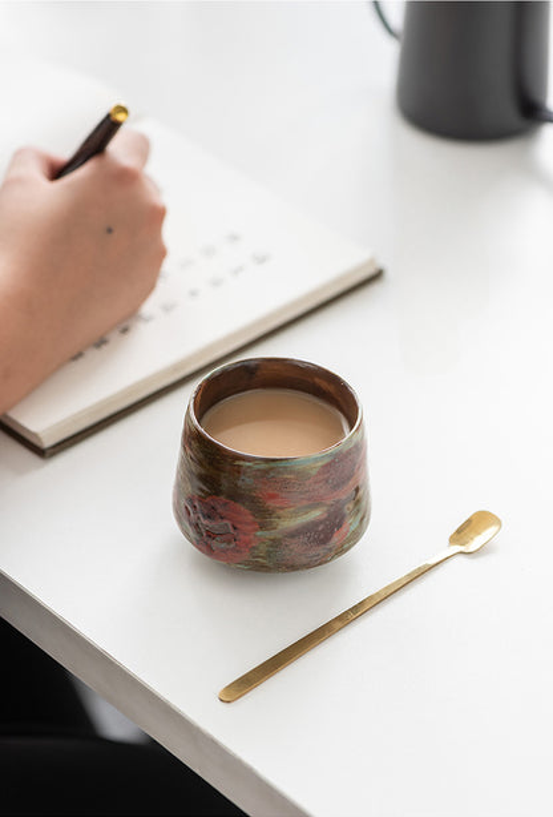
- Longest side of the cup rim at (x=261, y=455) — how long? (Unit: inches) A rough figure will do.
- Around 3 inches long.
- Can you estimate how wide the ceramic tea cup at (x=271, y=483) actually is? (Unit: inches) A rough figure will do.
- 4 inches or so.
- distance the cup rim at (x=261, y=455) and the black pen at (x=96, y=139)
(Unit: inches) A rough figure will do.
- Around 9 inches.
